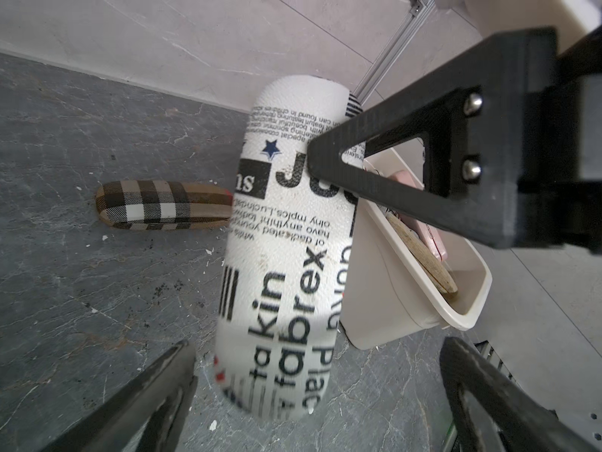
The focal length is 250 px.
Find the distance between point <154, 160> and the camera. In cm, please. Roughly is fine.
Answer: ~39 cm
Quick one: depth of point <136, 179> in cm? Roughly is fine.
Answer: ~36 cm
What is the depth value of point <564, 300> in cm? Roughly is fine.
Answer: ~50 cm
Which is the more distant of point <151, 46> and point <419, 107>?
Answer: point <151, 46>
what is distance of point <212, 190> to the camera
In cm, please. Roughly is fine.
Answer: ~37 cm
Depth of point <99, 357> from the viewer in cm? Roughly is fine.
Answer: ~24 cm
